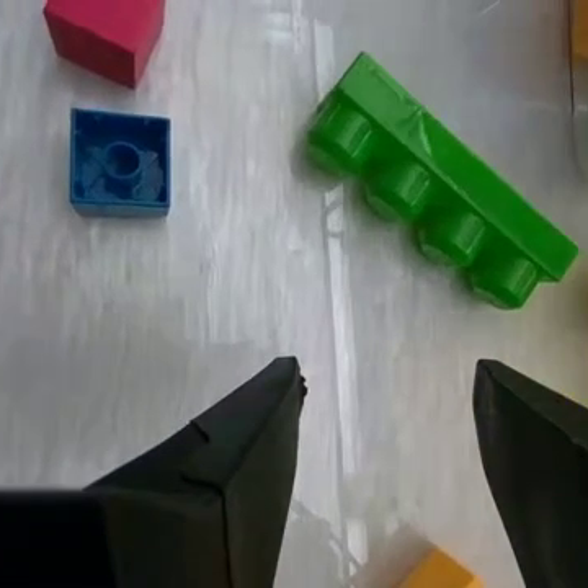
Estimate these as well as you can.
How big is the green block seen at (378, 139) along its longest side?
approx. 11.8 cm
